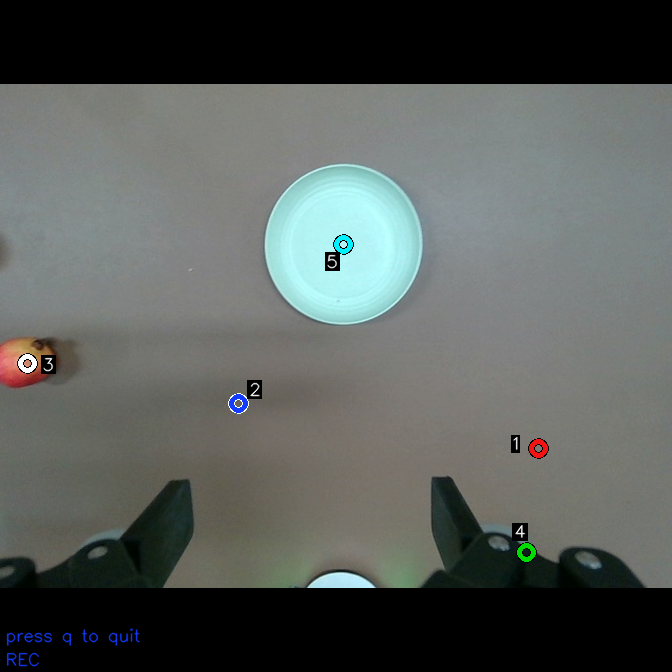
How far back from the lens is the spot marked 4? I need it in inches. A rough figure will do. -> 4 in.
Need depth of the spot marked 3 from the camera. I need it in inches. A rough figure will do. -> 24 in.
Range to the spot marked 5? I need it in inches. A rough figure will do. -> 24 in.
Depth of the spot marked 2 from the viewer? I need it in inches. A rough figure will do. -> 26 in.
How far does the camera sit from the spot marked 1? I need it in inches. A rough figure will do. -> 25 in.
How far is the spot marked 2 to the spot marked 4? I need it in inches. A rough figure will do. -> 23 in.
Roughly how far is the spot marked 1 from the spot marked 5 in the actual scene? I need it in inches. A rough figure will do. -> 17 in.
